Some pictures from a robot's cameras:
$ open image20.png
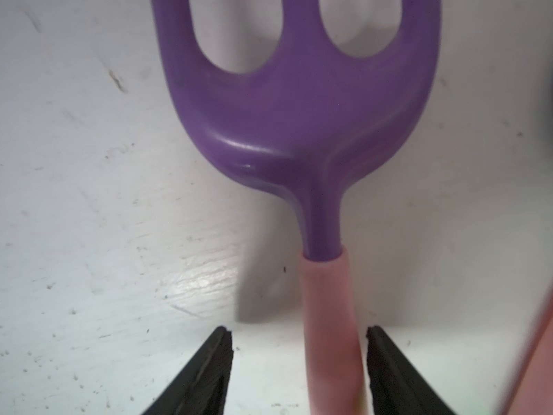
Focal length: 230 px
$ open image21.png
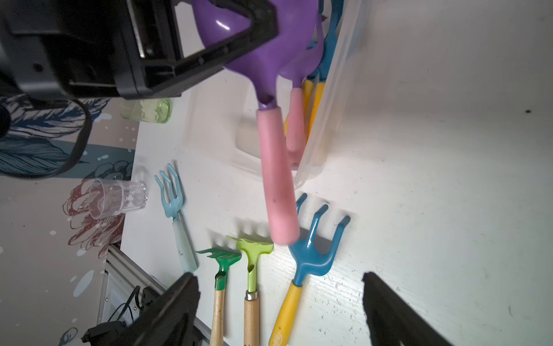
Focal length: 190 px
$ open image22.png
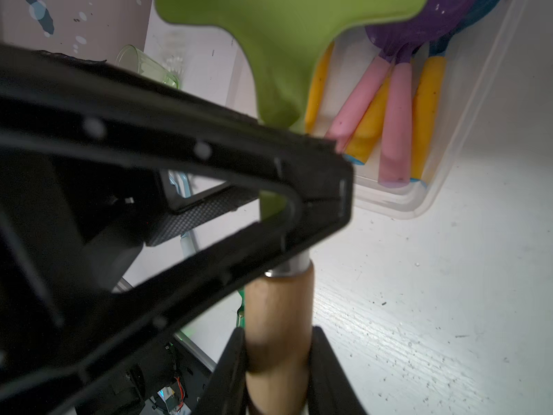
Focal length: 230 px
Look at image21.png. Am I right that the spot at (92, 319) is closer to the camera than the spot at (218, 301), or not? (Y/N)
N.
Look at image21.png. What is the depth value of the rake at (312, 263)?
The camera depth at the rake at (312, 263) is 10.0 in.
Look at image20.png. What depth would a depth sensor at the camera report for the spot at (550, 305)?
Relative to the camera, the spot at (550, 305) sits at a depth of 3.6 in.
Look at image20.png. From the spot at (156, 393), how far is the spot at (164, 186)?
The 3D distance between the spot at (156, 393) and the spot at (164, 186) comes to 4.0 in.
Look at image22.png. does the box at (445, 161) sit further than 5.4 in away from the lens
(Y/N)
Y.
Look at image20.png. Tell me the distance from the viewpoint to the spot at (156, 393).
The camera depth at the spot at (156, 393) is 4.8 in.
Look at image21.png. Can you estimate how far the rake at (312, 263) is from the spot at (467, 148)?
Straight-line distance, the spot at (467, 148) to the rake at (312, 263): 8.3 in.
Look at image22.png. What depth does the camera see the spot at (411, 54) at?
The camera is separated from the spot at (411, 54) by 8.4 in.
